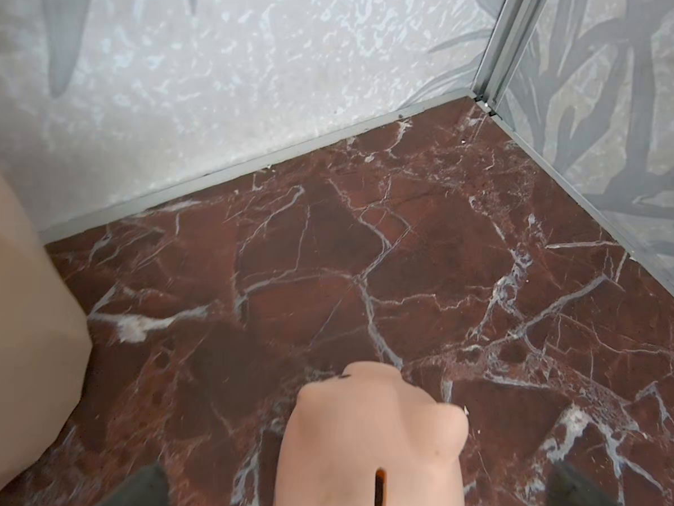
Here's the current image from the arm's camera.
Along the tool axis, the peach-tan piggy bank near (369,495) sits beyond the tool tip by 4 centimeters.
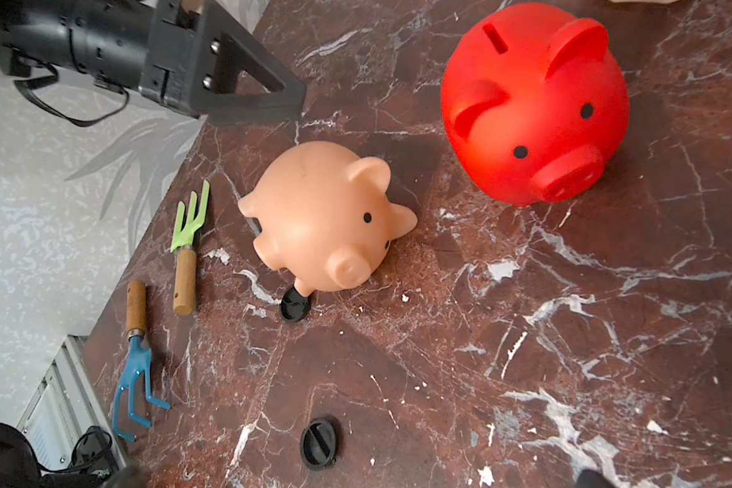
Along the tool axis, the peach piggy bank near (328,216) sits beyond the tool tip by 20 centimeters.
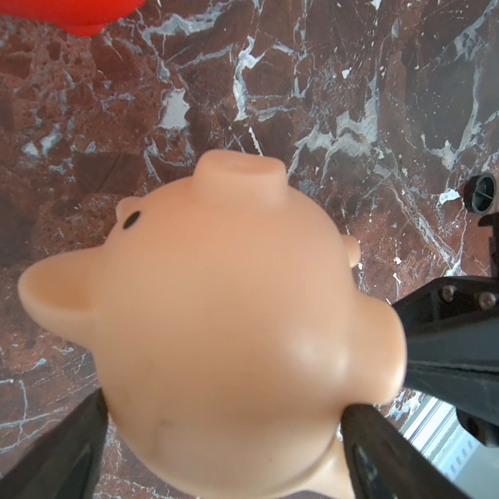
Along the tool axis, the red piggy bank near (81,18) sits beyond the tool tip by 6 centimeters.
